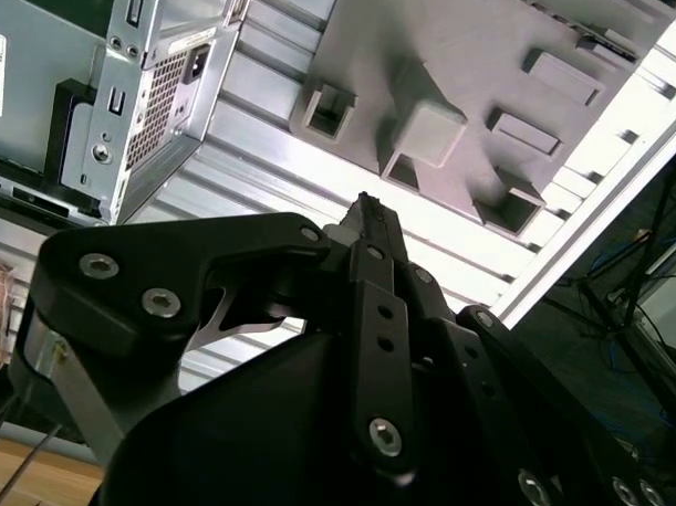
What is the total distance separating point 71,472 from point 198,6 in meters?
0.952

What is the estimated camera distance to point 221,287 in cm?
9.8

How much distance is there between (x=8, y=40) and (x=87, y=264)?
0.564 feet

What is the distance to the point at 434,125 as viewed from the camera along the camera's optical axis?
0.207 meters

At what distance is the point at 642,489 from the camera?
81 mm

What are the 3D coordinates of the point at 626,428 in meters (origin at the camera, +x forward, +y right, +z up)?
(1.801, 1.201, -0.730)

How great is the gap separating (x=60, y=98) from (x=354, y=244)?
154mm

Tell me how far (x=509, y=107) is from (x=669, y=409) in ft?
3.104

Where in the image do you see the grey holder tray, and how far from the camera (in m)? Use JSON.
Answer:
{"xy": [429, 54], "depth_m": 0.318}

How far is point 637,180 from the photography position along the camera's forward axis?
0.368 metres

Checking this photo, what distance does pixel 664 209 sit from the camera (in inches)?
49.25

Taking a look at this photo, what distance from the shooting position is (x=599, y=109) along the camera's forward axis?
332mm

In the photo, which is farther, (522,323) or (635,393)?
(635,393)

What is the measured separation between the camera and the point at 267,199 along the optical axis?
39.4cm

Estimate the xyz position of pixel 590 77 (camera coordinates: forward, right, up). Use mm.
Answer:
(309, 180, 125)

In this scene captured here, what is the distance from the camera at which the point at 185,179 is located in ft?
1.269

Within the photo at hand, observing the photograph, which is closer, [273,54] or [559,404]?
[559,404]

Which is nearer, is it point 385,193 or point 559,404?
point 559,404
